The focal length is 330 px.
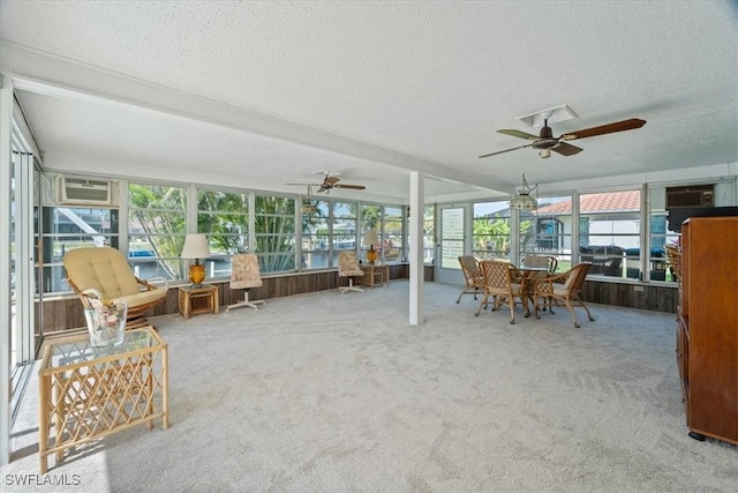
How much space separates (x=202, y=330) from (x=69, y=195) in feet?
8.33

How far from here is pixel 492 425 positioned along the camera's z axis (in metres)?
2.09

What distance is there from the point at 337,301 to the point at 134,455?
168 inches

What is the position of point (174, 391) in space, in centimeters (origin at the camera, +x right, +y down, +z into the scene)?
(-149, 112, 252)

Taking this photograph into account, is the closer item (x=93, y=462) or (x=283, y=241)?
(x=93, y=462)

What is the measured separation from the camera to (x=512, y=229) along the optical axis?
7.07 meters

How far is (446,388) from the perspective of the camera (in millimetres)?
2592

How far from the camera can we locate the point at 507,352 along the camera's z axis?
11.1ft

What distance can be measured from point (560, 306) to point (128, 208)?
6.95 metres

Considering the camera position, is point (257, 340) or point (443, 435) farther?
point (257, 340)

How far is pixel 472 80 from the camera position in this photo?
2.20 m

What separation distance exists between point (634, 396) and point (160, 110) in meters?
4.06

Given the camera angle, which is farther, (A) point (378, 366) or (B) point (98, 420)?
(A) point (378, 366)

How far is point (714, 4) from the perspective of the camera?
1476mm

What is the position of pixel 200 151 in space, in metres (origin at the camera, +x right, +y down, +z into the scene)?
(-2.10, -1.18, 4.08)

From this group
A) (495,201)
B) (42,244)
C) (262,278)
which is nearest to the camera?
(42,244)

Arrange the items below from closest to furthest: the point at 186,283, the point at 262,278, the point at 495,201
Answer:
the point at 186,283 < the point at 262,278 < the point at 495,201

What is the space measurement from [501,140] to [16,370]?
5.17 m

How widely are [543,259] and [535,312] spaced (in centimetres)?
124

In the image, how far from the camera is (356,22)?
5.32 feet

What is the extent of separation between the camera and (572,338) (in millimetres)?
3848

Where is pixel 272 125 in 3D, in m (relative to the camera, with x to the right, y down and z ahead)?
(-0.85, -1.07, 2.90)

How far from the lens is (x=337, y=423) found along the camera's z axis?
2119mm
